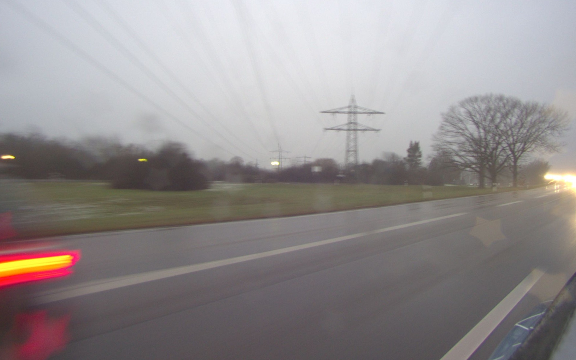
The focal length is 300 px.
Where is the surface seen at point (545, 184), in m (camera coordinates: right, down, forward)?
(51.18, 0.88, 59.97)

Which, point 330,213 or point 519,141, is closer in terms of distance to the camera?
point 330,213

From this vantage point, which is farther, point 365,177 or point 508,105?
point 365,177

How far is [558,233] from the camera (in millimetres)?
8321

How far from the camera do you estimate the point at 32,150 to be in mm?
47183

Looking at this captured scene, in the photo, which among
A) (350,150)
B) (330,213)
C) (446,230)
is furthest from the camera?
(350,150)

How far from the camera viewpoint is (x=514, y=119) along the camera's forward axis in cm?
5363

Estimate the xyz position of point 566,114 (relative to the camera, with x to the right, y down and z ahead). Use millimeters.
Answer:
(43841, -9977, 47440)

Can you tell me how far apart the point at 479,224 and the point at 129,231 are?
11.0 m

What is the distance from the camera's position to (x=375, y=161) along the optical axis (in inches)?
2892

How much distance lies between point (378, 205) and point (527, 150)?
5235 cm

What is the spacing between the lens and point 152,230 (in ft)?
29.2

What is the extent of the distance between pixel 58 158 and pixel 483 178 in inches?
2864

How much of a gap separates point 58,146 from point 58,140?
0.99 metres

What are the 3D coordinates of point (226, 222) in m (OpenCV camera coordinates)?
(-2.19, 1.45, 10.56)

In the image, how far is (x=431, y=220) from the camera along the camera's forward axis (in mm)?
10727

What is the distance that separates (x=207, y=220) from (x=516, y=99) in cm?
5864

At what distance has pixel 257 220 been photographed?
10.9 meters

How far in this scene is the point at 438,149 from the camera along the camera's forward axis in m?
51.3

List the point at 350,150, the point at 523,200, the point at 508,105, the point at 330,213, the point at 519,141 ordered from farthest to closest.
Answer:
the point at 350,150 → the point at 519,141 → the point at 508,105 → the point at 523,200 → the point at 330,213

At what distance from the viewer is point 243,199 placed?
33.4 meters

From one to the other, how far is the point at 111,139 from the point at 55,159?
9735mm

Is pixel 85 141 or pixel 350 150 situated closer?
pixel 85 141
